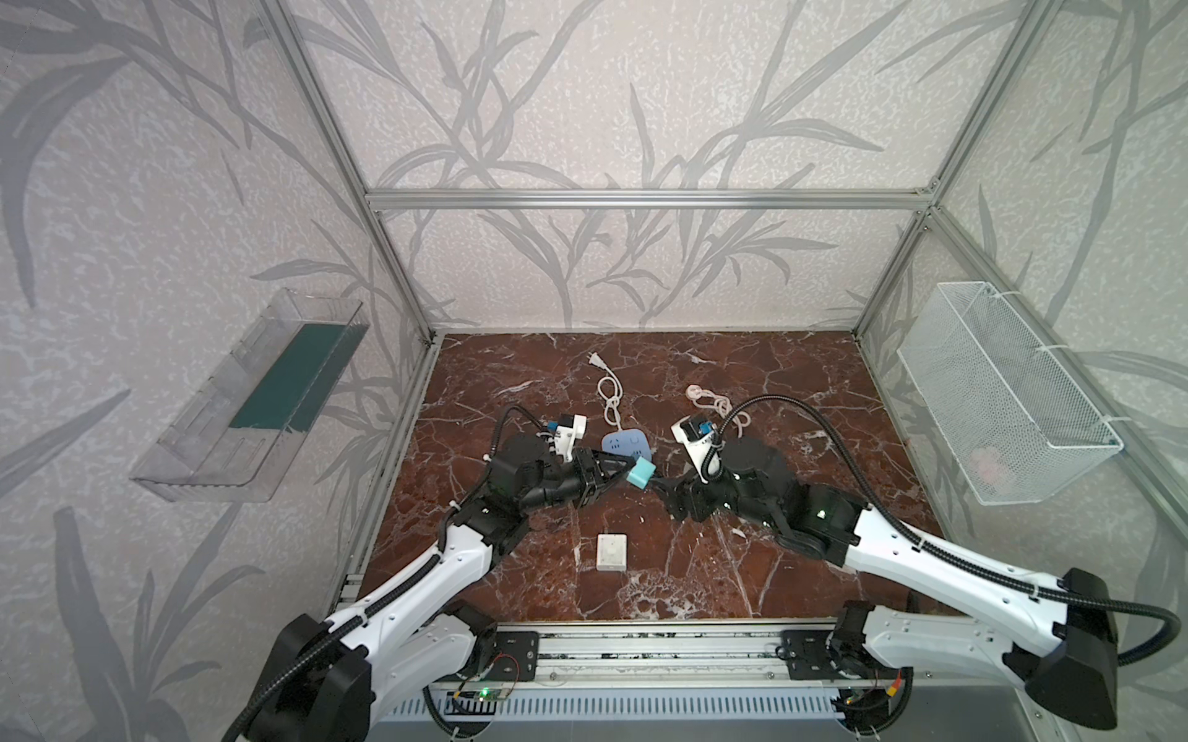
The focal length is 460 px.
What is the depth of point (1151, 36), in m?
0.595
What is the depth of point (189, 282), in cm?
60.0
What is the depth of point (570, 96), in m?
0.839
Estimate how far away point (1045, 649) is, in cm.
42.2
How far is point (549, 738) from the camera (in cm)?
68.9
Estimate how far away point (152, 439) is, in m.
0.552
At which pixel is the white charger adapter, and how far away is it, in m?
(612, 556), 0.835 m
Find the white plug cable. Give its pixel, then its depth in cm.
(609, 389), 111.5 cm
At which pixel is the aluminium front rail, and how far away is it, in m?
(773, 652), 0.737 m
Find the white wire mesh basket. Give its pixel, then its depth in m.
(1028, 443), 0.624 m
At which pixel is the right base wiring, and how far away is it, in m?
(867, 710), 0.728 m
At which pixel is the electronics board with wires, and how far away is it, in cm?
(482, 694), 72.1 cm
